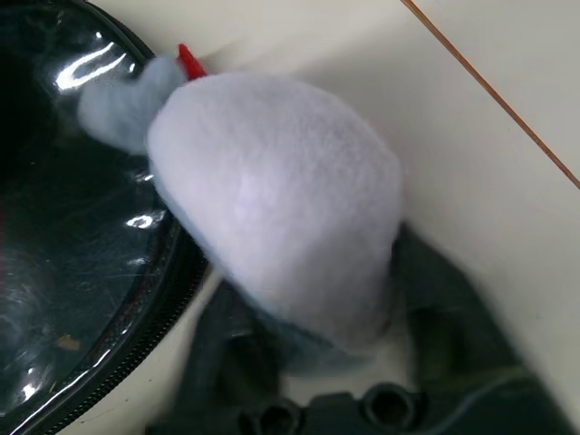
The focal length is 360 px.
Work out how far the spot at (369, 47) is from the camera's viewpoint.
~15.0 cm
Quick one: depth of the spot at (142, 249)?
~11.8 cm
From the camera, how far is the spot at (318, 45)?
~14.9 cm
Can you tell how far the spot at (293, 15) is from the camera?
~15.2 cm
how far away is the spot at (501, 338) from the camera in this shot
~6.1 cm
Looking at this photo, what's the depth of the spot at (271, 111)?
~7.2 cm
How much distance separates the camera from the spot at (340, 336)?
~7.0 cm
